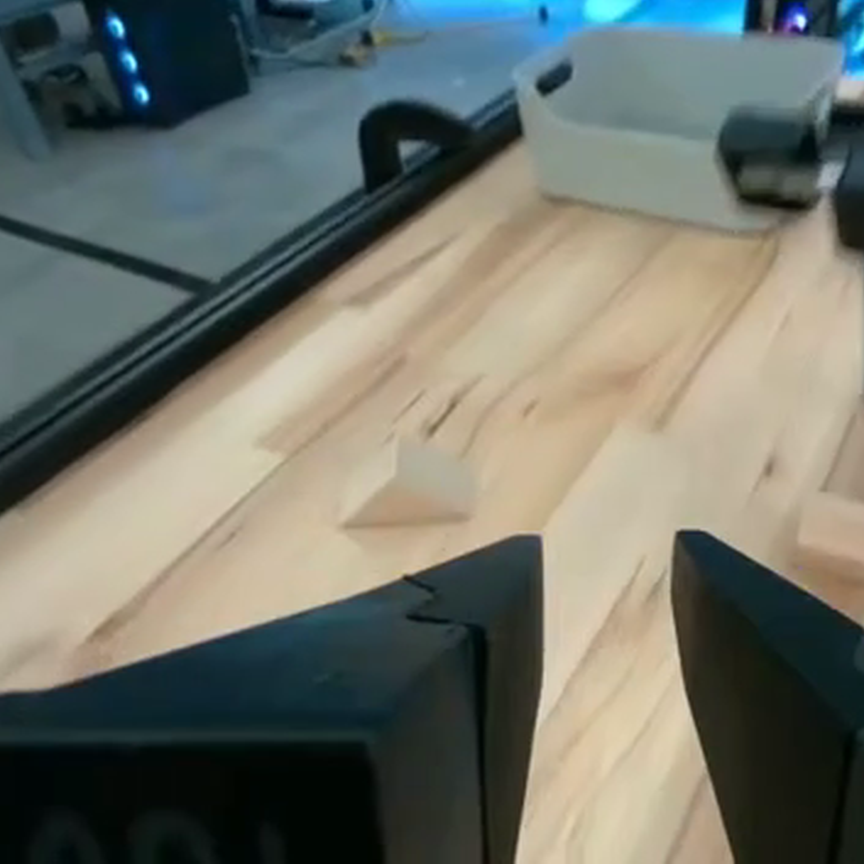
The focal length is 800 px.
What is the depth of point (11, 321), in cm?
208.4
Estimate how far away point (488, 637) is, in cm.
7.2
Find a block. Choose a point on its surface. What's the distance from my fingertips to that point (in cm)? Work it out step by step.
Where the fingertips would meet: at (605, 571), depth ~ 11.0 cm
Block: at (412, 485), depth ~ 33.2 cm
Ahead = object depth - fingertip depth = 33.2 - 11.0 = 22.2 cm
Right of the fingertips ~ -6.0 cm
Down from the fingertips ~ 0.3 cm
Distance = sqrt(ahead**2 + right**2 + down**2) = sqrt(22.2**2 + (-6.0)**2 + 0.3**2) = 23.0 cm
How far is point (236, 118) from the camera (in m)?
3.069
